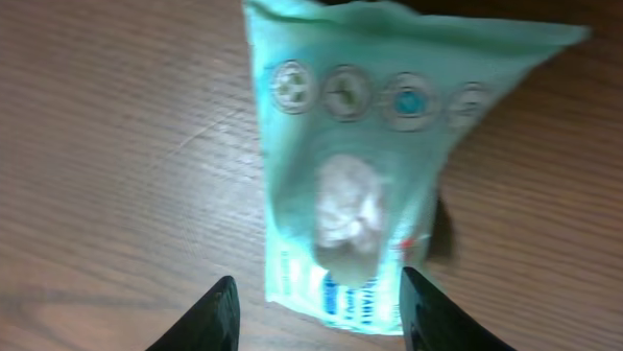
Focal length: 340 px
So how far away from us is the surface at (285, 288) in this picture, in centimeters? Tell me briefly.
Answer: About 12.2 cm.
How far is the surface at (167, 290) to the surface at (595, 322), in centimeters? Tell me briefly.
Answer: Looks like 20.3 cm.
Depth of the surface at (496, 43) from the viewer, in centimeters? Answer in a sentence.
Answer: Its depth is about 9.1 cm.
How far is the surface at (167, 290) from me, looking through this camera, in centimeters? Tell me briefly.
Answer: Roughly 17.4 cm.
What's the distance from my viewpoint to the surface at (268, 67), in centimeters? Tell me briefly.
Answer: Roughly 9.6 cm from the viewpoint.
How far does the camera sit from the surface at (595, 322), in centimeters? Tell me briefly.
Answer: Maybe 15.0 cm.
